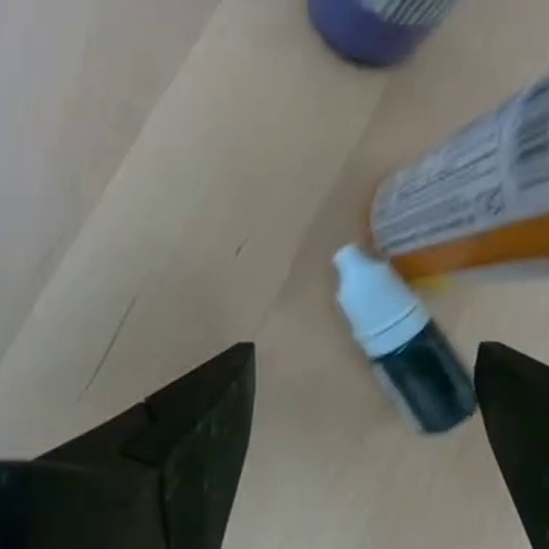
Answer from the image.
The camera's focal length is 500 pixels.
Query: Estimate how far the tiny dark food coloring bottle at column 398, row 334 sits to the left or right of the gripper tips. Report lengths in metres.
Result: right 0.011 metres
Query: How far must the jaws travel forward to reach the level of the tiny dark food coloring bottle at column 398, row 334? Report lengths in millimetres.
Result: 7 millimetres
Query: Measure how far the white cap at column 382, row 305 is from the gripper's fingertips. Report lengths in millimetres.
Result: 16 millimetres
